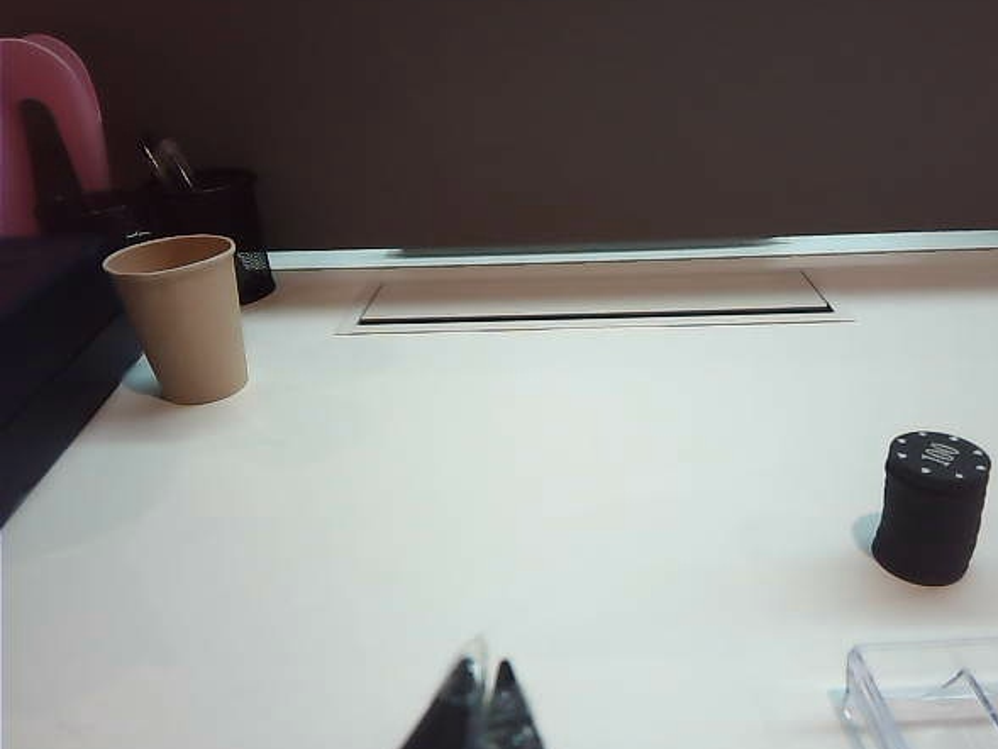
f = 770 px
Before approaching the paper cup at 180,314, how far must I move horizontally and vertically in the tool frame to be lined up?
Left by 220 mm / down by 109 mm.
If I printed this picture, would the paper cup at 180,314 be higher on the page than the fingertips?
Yes.
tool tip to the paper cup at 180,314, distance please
434 mm.
